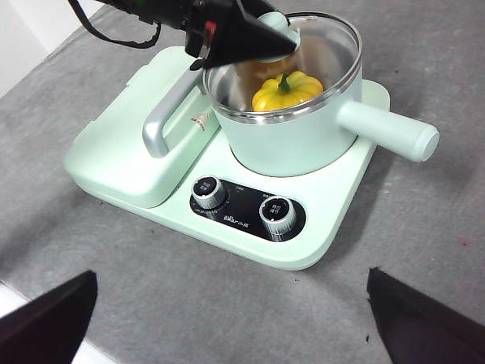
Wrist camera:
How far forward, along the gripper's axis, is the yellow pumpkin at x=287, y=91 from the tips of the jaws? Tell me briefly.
Estimated 30.0 cm.
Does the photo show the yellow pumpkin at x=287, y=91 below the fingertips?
No.
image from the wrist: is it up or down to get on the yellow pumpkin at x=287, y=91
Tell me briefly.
That's a move up.
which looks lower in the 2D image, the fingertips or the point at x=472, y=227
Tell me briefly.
In the 2D image, the fingertips appear lower than the point at x=472, y=227.
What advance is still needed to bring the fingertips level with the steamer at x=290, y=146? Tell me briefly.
The steamer at x=290, y=146 is 23.8 cm ahead.
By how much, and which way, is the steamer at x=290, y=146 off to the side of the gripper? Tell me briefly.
5.6 cm to the right, roughly.
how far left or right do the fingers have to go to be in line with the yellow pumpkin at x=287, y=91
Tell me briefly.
6.0 cm to the right to line up with the yellow pumpkin at x=287, y=91.
